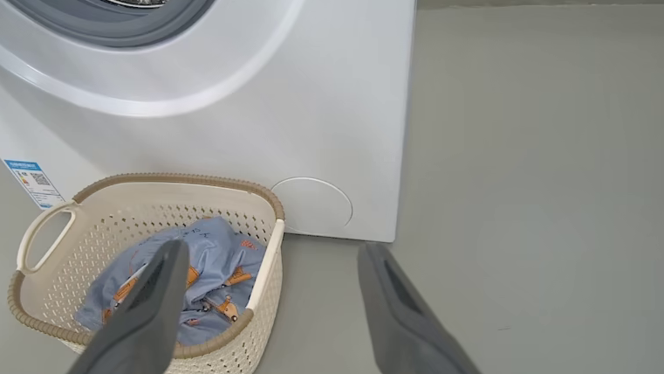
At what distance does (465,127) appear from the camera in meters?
0.749

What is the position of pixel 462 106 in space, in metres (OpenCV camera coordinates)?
(0.221, -0.139, 0.787)

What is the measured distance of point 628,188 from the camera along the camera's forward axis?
0.636 m

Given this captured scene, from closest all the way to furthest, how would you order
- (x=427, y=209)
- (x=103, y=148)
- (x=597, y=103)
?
(x=103, y=148)
(x=427, y=209)
(x=597, y=103)

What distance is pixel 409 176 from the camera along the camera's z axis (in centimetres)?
66.9

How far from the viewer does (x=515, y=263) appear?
563 millimetres

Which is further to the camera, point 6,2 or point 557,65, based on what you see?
point 557,65

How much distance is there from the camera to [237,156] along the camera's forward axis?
49.5cm

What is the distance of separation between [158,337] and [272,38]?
35.7cm

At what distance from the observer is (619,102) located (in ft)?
2.521

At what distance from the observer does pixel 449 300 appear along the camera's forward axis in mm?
532

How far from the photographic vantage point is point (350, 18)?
36.1 cm

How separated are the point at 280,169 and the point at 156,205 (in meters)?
0.183

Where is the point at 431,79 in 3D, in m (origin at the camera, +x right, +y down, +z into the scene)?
(0.184, -0.204, 0.854)

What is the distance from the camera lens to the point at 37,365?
48.8cm

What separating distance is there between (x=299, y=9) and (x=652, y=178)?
556 mm

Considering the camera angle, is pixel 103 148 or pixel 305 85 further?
pixel 103 148

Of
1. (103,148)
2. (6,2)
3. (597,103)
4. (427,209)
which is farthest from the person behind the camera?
(597,103)

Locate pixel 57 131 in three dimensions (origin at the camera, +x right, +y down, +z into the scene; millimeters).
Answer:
(-356, -72, 509)

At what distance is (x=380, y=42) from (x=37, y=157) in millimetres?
501

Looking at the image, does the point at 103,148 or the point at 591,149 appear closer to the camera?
the point at 103,148

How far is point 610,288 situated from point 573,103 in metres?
0.359

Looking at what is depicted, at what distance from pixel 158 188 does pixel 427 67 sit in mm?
586
